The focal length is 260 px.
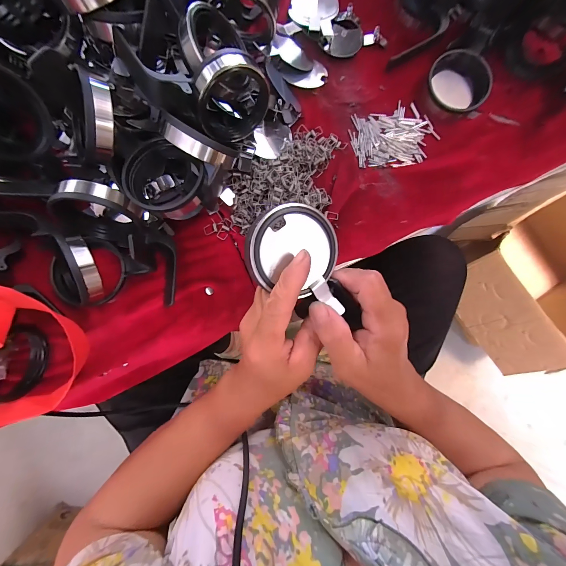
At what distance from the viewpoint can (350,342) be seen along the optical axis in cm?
19.8

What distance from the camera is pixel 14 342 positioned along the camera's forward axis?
270 mm

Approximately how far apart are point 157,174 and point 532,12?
46.8cm

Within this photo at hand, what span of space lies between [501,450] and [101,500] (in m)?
0.407

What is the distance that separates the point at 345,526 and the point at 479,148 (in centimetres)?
41.1

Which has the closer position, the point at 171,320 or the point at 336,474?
the point at 336,474

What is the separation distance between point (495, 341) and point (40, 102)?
3.361ft

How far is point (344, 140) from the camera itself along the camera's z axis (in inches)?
12.03

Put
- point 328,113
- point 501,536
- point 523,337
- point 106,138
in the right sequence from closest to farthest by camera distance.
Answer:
point 501,536, point 106,138, point 328,113, point 523,337

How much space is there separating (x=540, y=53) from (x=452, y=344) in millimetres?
991

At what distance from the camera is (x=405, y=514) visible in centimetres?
19.6

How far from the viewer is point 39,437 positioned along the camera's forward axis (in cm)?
100.8

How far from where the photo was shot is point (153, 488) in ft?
0.742

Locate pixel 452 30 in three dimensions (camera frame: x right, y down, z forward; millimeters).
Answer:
(202, -301, 310)

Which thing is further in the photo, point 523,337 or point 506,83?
point 523,337

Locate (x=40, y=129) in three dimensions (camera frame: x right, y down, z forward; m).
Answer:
(-0.235, -0.149, 0.253)

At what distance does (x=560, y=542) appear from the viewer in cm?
18.0

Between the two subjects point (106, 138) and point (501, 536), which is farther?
point (106, 138)

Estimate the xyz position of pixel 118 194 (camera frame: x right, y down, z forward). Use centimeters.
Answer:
(-14.6, -7.8, 23.1)

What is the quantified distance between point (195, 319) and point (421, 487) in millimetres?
246

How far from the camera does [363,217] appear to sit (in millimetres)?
299

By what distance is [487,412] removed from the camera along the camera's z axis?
983mm

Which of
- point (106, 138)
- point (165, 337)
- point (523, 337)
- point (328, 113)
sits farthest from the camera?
point (523, 337)
